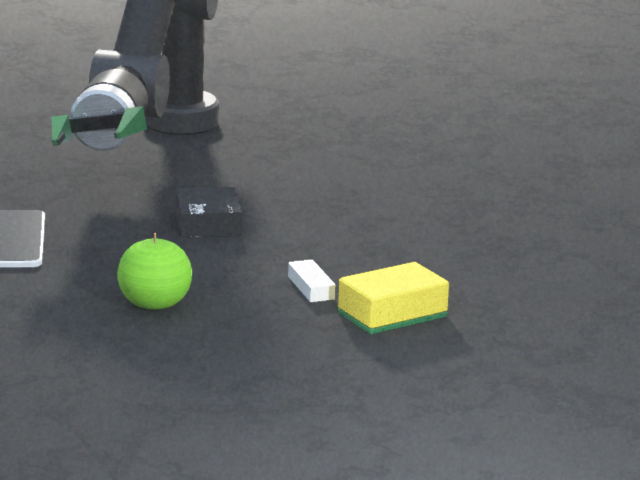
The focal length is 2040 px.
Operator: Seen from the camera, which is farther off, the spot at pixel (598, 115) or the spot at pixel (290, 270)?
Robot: the spot at pixel (598, 115)
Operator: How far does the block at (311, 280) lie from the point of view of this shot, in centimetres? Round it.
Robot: 217 cm
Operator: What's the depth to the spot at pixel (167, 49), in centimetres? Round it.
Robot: 263 cm
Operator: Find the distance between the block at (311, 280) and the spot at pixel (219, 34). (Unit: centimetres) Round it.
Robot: 99 cm
